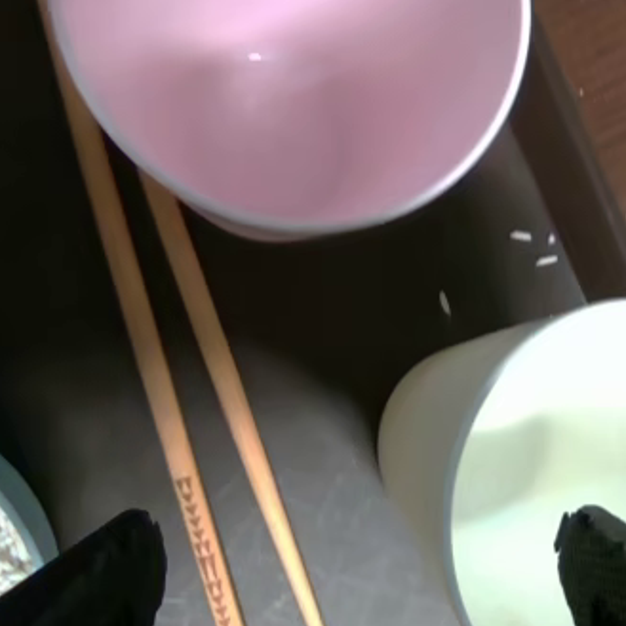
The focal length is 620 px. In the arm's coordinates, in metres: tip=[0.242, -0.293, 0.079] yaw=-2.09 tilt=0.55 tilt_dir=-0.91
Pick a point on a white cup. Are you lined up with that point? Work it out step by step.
White cup: at (615, 408)
Where the gripper would land: (285, 453)
Offset right in the image ≈ 0.075 m
Offset up in the image ≈ 0.016 m
Image right, in the arm's axes = (cos(yaw), sin(yaw)) = (cos(-2.09), sin(-2.09)) = (-0.496, -0.868)
Image up, in the arm's axes = (-sin(yaw), cos(yaw)) = (0.868, -0.496)
Move = offset right * image right + offset up * image up = 0.075 * (-0.496, -0.868) + 0.016 * (0.868, -0.496) = (-0.023, -0.073) m
New position = tip + move = (0.242, -0.293) + (-0.023, -0.073) = (0.219, -0.366) m
Distance to move = sqrt((-0.023)^2 + (-0.073)^2) = 0.077 m
Lined up (within 0.02 m)? 0.077 >= 0.02, so no
